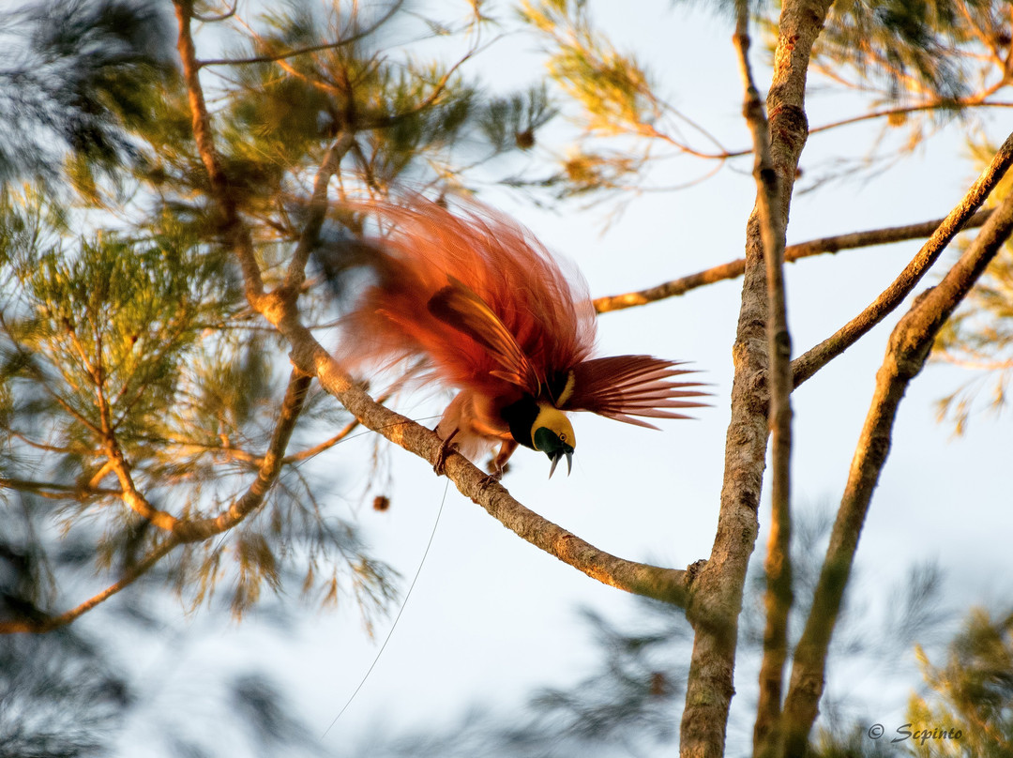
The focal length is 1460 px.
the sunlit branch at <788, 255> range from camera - 1.7 m
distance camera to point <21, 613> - 1.2 m
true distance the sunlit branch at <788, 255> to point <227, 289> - 0.7 m
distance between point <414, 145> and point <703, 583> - 0.7 m
